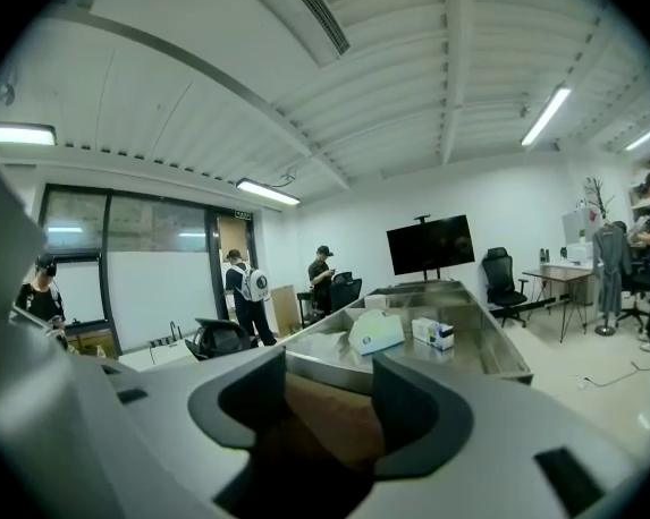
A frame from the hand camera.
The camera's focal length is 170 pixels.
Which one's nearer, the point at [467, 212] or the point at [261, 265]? the point at [467, 212]
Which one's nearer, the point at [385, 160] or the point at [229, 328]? the point at [229, 328]
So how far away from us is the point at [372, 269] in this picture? 308cm
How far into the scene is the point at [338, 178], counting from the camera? 274cm
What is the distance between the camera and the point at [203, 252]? 263cm
